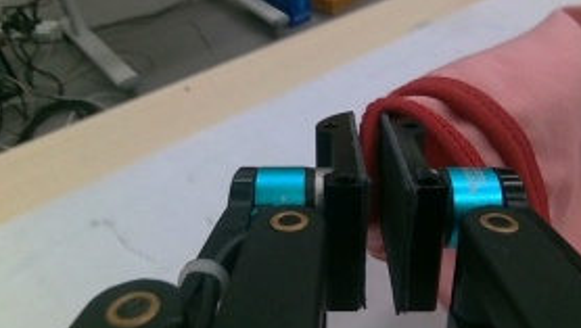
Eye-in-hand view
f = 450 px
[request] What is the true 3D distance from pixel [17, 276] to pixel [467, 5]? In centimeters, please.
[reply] About 43.2 centimeters apart.
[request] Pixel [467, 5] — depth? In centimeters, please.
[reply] Pixel [467, 5] sits about 44.0 centimeters away.
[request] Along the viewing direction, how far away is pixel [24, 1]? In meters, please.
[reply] It's 1.756 meters away.
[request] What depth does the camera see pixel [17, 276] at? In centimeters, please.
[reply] Maybe 22.0 centimeters.
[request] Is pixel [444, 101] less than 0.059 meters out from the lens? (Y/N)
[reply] N
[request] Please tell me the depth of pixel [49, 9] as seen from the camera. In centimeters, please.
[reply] Its depth is about 170.5 centimeters.
